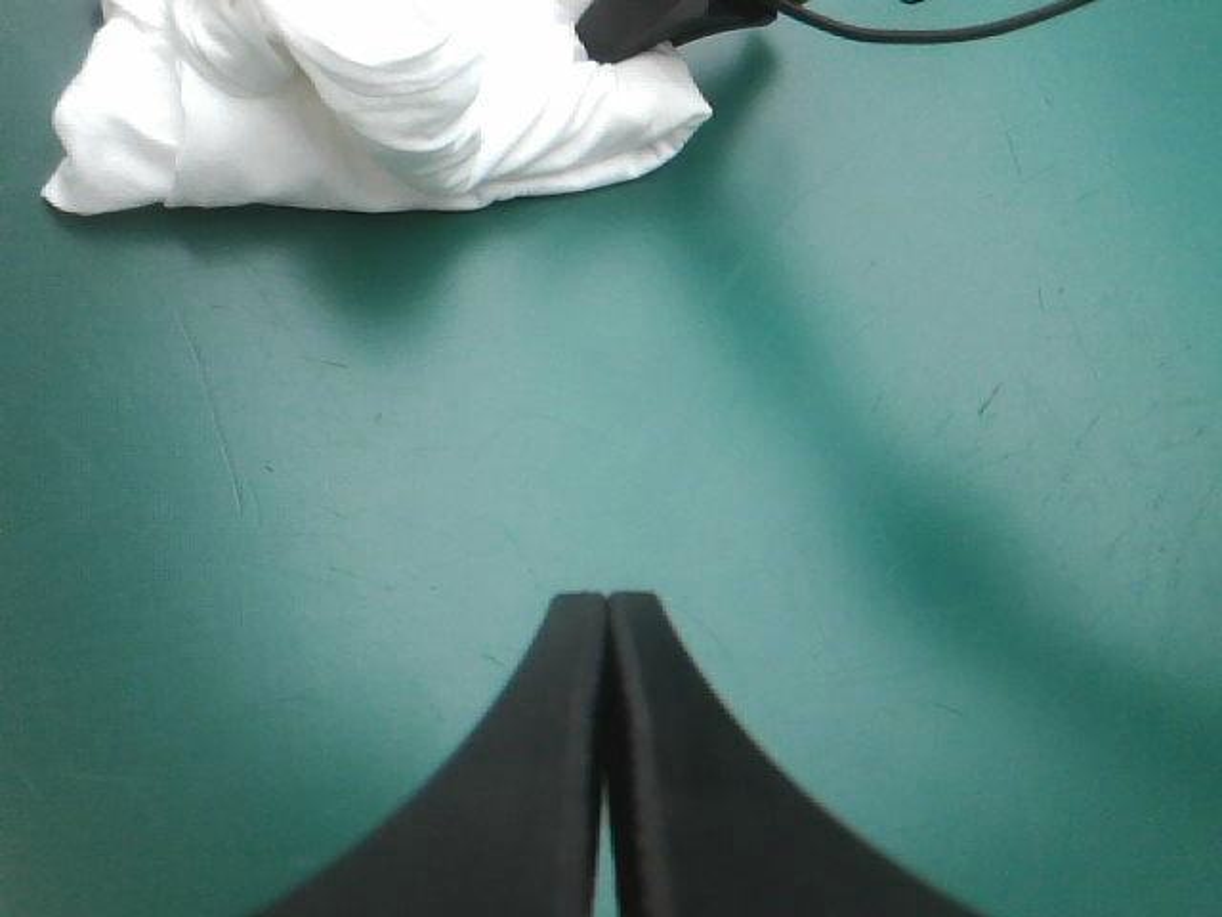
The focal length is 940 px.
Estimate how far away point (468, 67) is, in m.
0.309
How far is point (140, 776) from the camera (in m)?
0.291
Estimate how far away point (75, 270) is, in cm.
33.6
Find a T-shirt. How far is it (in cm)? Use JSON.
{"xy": [361, 94], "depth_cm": 29.7}
